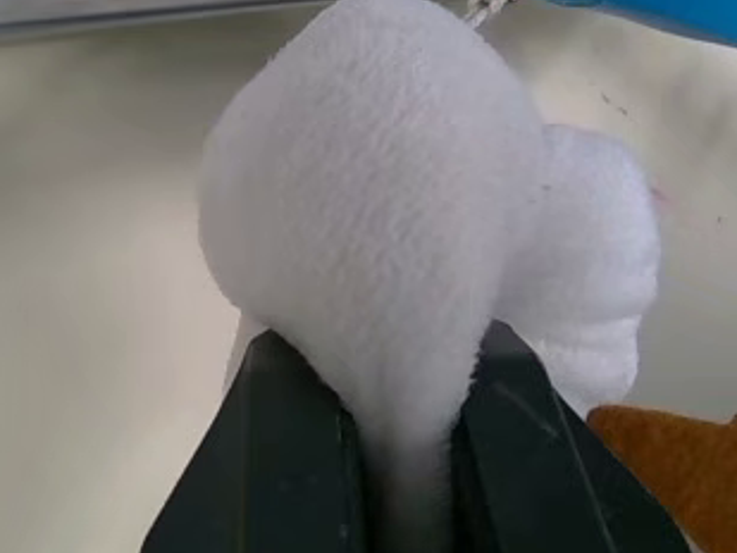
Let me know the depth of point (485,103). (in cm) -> 8.0 cm.
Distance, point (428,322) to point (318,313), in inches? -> 0.3 in.
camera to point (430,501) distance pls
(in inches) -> 2.8 in.
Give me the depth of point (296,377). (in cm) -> 7.3 cm.
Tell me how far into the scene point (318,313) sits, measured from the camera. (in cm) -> 7.4 cm.
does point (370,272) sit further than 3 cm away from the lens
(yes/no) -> Yes.
